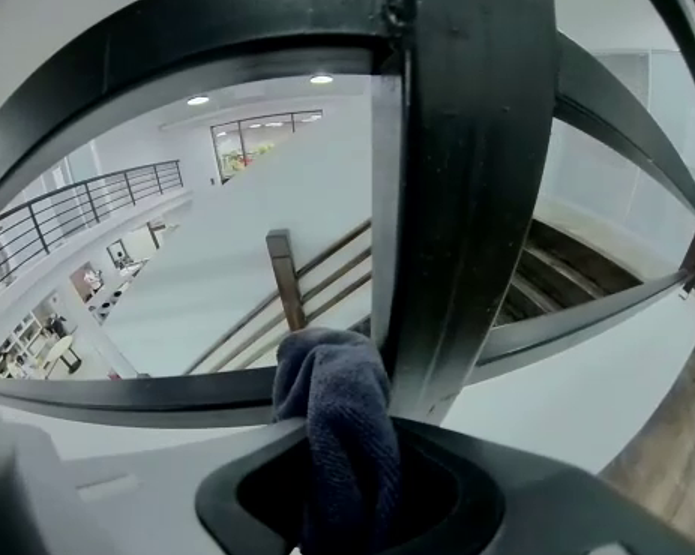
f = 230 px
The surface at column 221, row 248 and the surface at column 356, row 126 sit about 122 centimeters from each other.
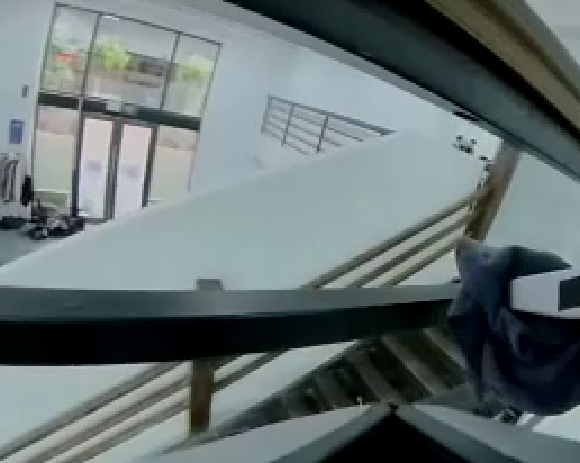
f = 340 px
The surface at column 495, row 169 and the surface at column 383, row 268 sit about 119 centimeters from each other.
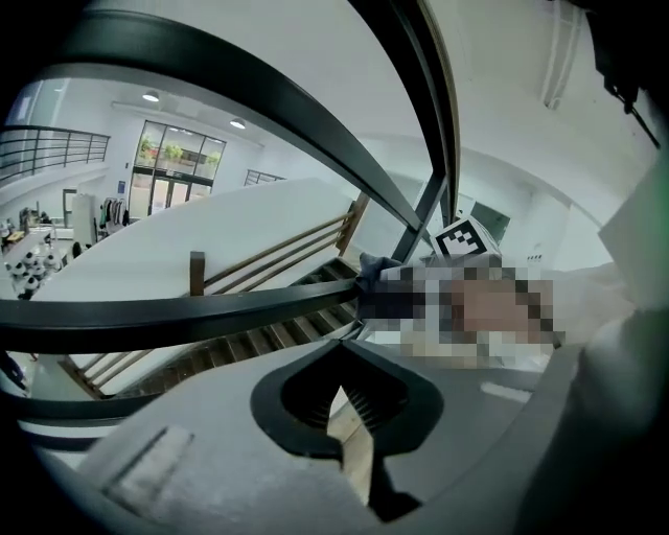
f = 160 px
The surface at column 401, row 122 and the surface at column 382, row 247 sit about 292 centimeters from each other.
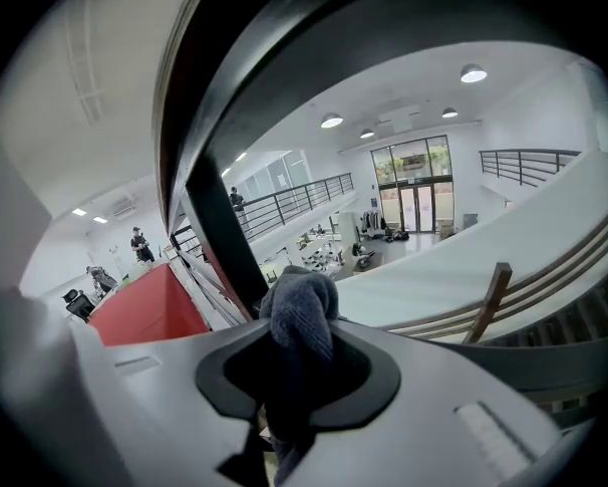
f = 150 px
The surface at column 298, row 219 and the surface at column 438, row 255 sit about 348 centimeters from each other.
